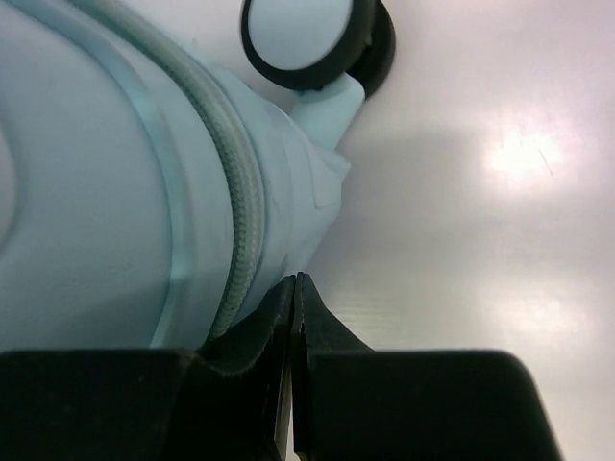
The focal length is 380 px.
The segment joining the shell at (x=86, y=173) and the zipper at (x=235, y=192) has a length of 40 mm.
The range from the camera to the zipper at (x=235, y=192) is 110 mm.
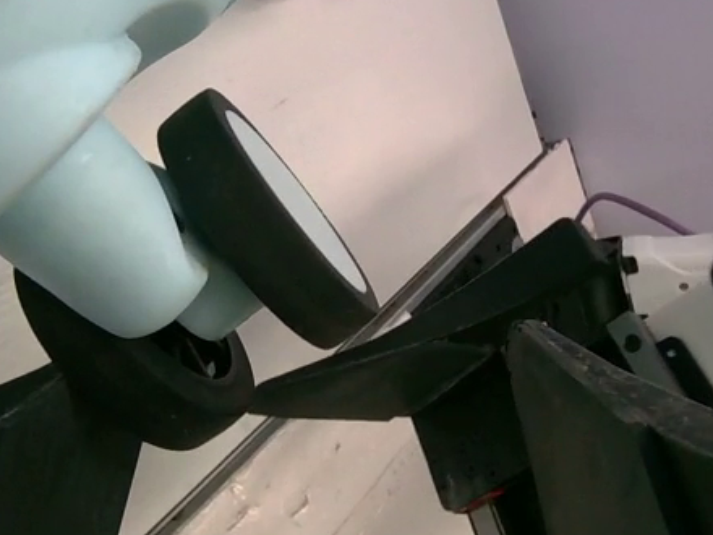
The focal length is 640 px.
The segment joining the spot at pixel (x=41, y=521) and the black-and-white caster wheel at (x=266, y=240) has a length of 55 mm.
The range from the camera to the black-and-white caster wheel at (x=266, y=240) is 110 mm.
